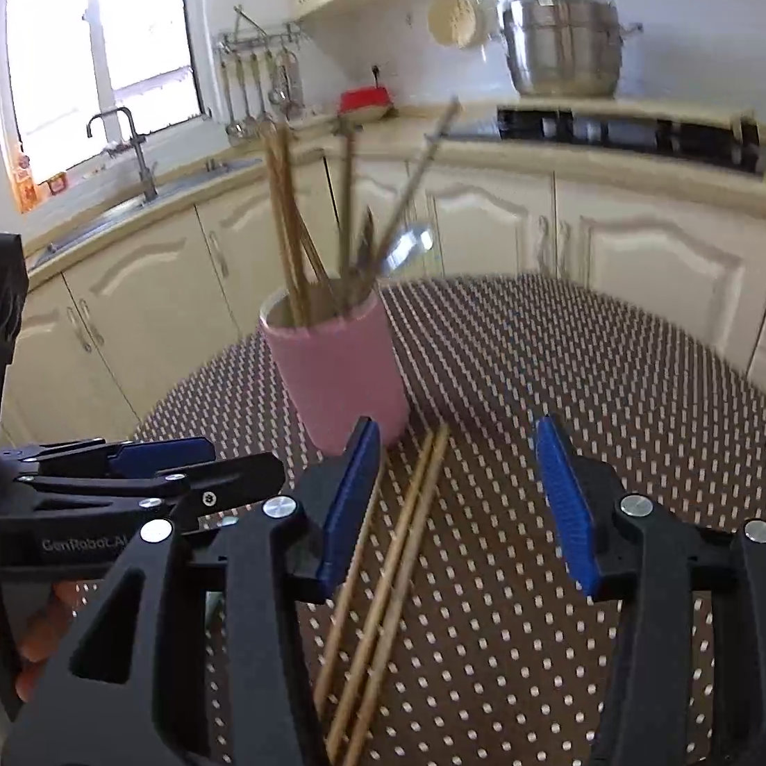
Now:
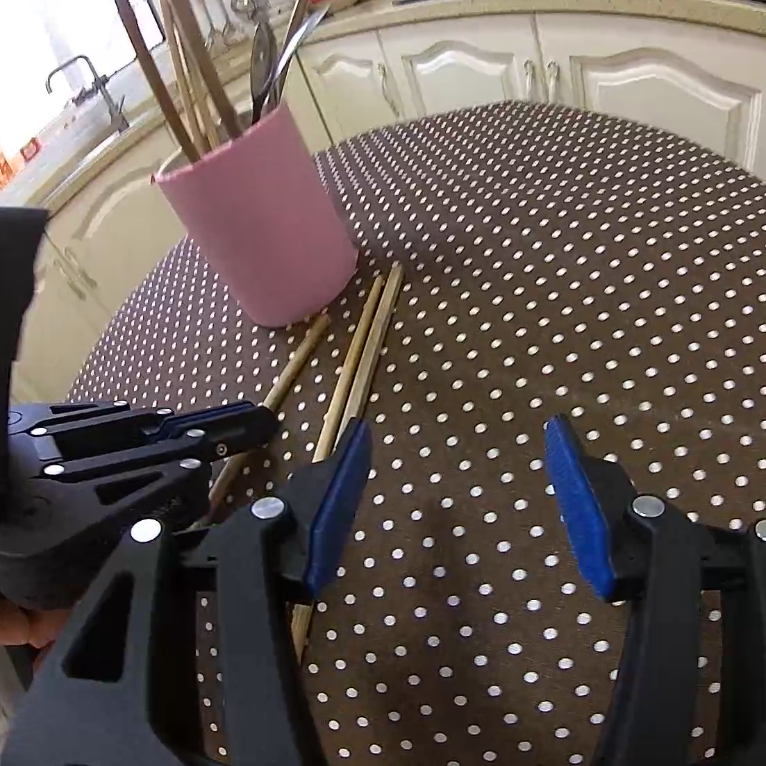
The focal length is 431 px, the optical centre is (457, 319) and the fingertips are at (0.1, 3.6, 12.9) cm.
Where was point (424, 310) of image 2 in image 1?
[467, 462]
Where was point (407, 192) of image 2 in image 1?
[447, 354]
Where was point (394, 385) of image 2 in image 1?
[446, 518]
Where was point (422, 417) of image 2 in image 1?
[468, 543]
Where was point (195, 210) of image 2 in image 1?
[296, 367]
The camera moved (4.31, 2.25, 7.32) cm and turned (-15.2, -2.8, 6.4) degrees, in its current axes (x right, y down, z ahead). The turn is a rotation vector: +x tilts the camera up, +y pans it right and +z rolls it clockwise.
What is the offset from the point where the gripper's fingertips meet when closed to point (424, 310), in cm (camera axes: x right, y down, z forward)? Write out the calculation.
Match in image 1: (467, 462)
Lens distortion: small
Corrected for the turn = (467, 462) rotated by (15.2, 2.8, -6.4) degrees = (496, 340)
Disparity in x = 496 - 424 = 72 px
Pixels from centre = 496 - 457 = 39 px
Depth = (focal length · move right - pixels from centre · move ahead) / disparity = (431 · 4.31 - 39 · 7.32) / 72 = (1857.61 - 285.48) / 72 = 1572.13 / 72 = 21.8 cm
Right of the camera = (x - centre x) · depth / focal length = (424 - 457) · 21.8 / 431 = -1.7 cm
Down from the camera = (y - centre y) · depth / focal length = (310 - 319) · 21.8 / 431 = -0.5 cm
Offset = (right, down, depth) - fingertips = (-1.7, -0.5, 21.8) - (0.1, 3.6, 12.9) = (-1.8, -4.1, 8.9) cm
Between the fingers? no
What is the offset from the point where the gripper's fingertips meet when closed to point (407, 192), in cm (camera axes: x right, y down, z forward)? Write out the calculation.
Match in image 1: (447, 354)
Lens distortion: small
Corrected for the turn = (447, 354) rotated by (15.2, 2.8, -6.4) degrees = (466, 239)
Disparity in x = 466 - 407 = 59 px
Pixels from centre = 466 - 457 = 9 px
Depth = (focal length · move right - pixels from centre · move ahead) / disparity = (431 · 4.31 - 9 · 7.32) / 59 = (1857.61 - 65.88) / 59 = 1791.73 / 59 = 30.4 cm
Right of the camera ≈ -3.6 cm
Down from the camera ≈ -9.3 cm
Offset = (right, down, depth) - fingertips = (-3.6, -9.3, 30.4) - (0.1, 3.6, 12.9) = (-3.7, -12.9, 17.5) cm
Between the fingers? no
